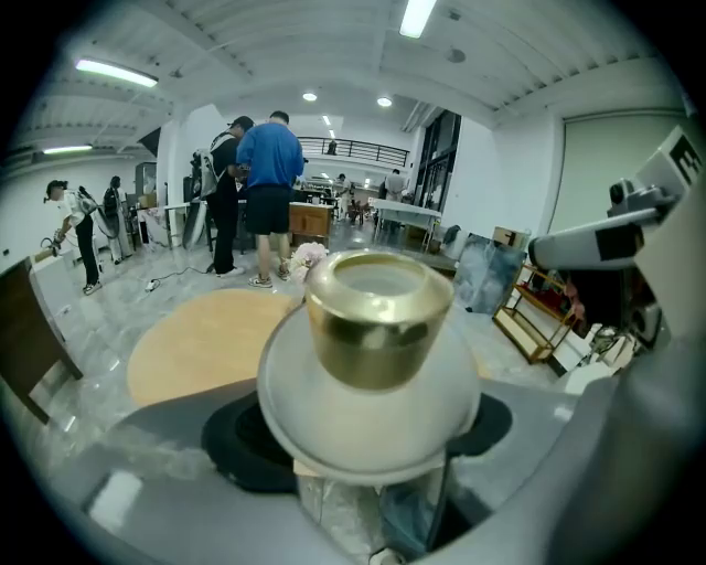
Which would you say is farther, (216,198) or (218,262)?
(218,262)

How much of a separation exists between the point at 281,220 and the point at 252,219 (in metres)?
0.252

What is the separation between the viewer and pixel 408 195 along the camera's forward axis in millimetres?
5303

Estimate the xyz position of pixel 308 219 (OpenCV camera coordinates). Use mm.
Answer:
(-604, -840, 1947)

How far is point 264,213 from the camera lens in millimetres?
1191

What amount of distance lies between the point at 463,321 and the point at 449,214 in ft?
8.242

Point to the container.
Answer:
(375,332)

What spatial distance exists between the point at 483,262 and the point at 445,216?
2218 mm

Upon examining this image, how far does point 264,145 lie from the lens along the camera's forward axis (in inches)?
36.21

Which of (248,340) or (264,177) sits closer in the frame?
(248,340)

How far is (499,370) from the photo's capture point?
93.0cm

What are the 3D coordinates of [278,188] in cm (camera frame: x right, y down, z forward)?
(-63.6, -80.0, 116.7)

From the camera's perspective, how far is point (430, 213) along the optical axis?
2566 mm

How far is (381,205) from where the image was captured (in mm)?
2686

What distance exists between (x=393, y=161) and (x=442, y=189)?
121.73 inches

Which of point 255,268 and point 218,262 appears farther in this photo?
point 255,268

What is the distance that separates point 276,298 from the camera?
1.826ft

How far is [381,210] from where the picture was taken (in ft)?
9.498
